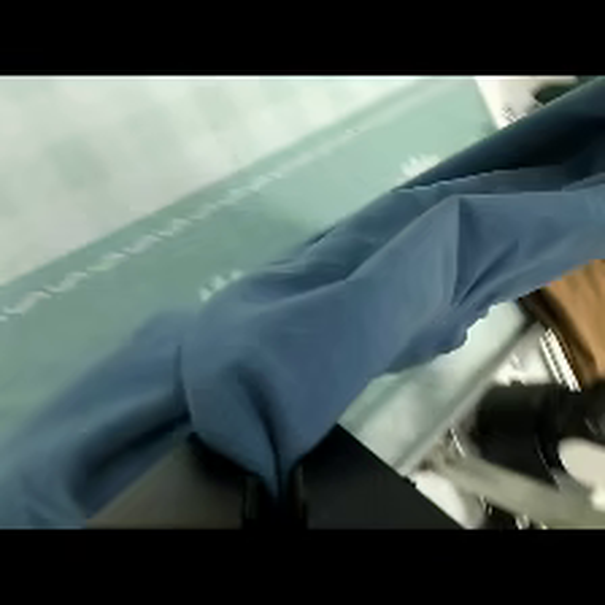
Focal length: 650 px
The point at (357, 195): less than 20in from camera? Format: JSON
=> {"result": false}
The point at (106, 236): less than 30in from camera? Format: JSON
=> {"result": true}
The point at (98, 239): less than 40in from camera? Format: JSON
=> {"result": true}
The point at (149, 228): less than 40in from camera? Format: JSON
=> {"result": true}
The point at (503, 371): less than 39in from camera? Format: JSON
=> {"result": true}
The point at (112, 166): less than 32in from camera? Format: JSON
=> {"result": true}
